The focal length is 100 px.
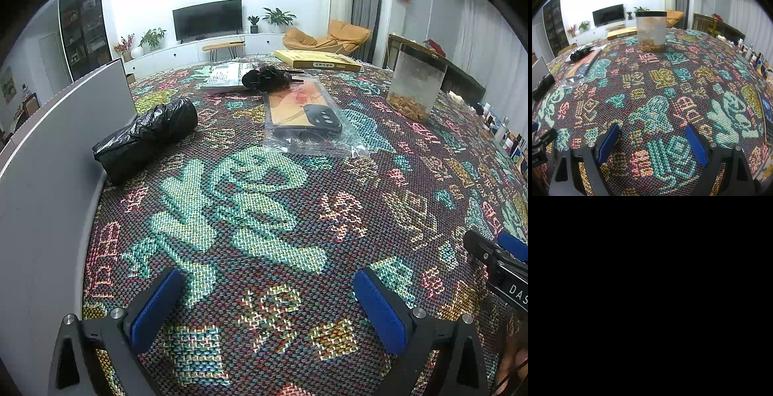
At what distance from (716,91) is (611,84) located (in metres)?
0.189

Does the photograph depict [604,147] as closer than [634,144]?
Yes

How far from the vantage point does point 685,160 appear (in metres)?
0.085

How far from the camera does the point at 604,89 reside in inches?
6.05

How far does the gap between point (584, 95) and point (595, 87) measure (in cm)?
2.5

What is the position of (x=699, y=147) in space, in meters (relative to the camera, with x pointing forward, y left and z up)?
(0.069, -0.041, -0.043)

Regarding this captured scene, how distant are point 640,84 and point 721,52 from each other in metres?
0.357

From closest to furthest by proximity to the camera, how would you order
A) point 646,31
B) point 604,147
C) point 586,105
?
point 604,147 → point 586,105 → point 646,31

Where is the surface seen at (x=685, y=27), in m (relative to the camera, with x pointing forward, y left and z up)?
(1.815, -0.824, 1.727)

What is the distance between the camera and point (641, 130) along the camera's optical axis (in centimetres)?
11.0

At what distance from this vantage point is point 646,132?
0.109m

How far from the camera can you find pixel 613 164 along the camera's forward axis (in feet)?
0.273

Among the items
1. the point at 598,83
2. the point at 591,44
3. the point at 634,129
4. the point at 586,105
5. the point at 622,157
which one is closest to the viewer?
the point at 622,157

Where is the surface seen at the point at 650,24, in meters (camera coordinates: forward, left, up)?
(0.180, 0.005, 0.175)

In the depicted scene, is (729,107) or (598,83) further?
(598,83)

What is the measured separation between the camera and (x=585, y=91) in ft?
0.499

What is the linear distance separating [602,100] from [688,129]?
0.129 metres

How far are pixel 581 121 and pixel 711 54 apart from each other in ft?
1.216

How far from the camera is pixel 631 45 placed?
10.71 inches

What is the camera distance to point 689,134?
0.095m

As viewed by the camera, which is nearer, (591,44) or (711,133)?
(711,133)

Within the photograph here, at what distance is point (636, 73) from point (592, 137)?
0.435ft

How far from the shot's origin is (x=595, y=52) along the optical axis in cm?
24.1
